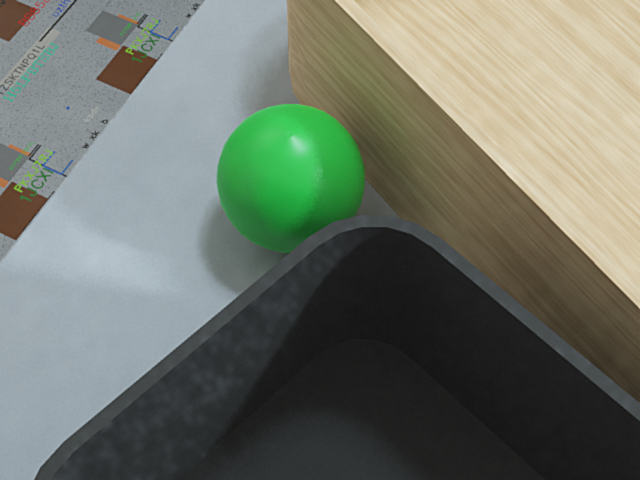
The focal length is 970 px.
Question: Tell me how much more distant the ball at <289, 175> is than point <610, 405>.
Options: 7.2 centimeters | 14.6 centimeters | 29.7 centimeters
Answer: 7.2 centimeters

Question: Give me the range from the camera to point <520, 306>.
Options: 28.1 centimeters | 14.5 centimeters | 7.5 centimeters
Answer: 28.1 centimeters

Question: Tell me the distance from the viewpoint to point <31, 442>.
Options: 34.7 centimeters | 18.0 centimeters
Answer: 34.7 centimeters

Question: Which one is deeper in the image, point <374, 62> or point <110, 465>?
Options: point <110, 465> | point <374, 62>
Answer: point <374, 62>

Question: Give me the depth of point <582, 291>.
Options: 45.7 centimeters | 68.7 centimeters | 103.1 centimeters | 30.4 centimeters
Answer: 30.4 centimeters

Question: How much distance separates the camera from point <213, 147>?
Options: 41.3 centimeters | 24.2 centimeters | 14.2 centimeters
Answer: 41.3 centimeters

